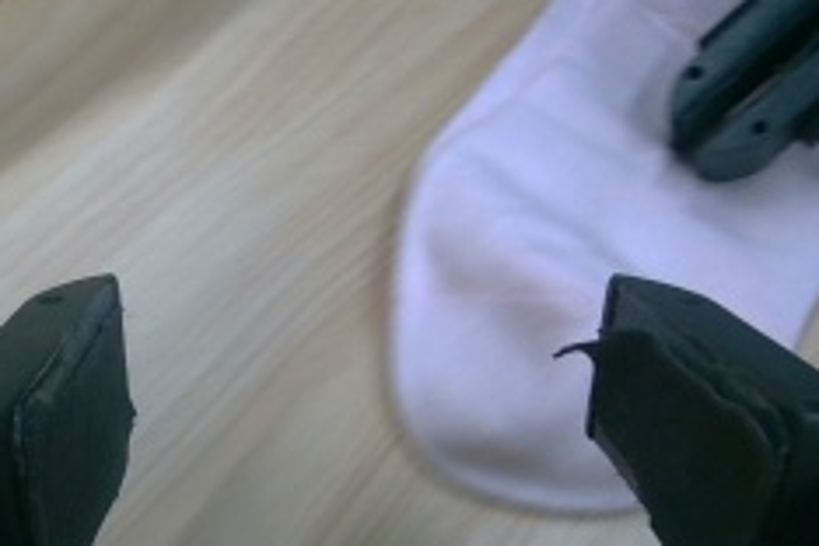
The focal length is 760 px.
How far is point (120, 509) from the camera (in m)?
0.12
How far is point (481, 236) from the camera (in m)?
0.16
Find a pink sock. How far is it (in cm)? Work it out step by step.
Pixel: (558, 201)
Opposite edges: (485, 92), (804, 325)
Size in pixels = √((804 − 485)² + (325 − 92)²) = 395 px
Actual size ≈ 8.9 cm
Distance = focal length × actual size / size in pixels = 760 × 8.9 / 395 = 17.1 cm
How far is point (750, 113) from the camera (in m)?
0.16
